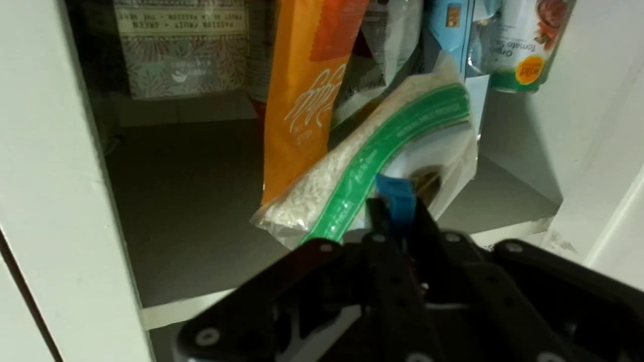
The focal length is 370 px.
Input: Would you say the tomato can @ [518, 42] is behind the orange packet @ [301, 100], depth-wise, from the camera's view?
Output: yes
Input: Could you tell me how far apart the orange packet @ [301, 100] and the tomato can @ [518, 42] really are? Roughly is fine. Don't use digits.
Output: twenty-five centimetres
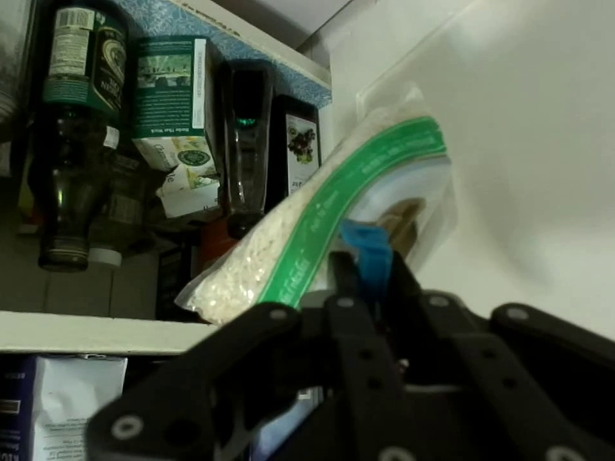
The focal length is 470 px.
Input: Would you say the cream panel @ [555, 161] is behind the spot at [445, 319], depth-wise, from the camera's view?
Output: yes
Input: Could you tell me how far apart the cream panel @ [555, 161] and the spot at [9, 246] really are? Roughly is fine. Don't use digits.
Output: fifty-two centimetres
